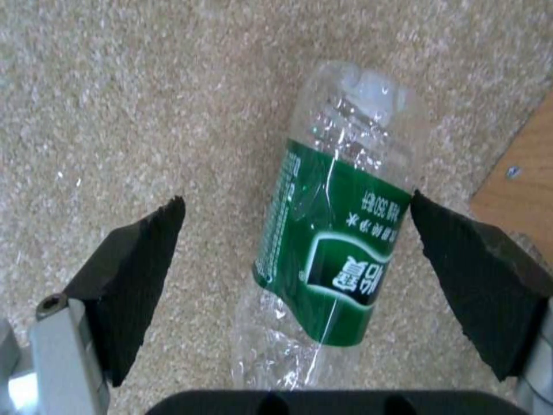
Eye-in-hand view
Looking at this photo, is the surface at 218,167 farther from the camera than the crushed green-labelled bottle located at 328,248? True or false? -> true
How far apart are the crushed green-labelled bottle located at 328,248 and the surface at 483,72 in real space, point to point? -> 14.1 cm
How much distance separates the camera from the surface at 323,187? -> 11.5 cm
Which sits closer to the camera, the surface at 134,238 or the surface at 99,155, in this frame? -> the surface at 134,238
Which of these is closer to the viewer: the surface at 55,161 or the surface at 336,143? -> the surface at 336,143
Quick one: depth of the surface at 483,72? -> 17.2 cm
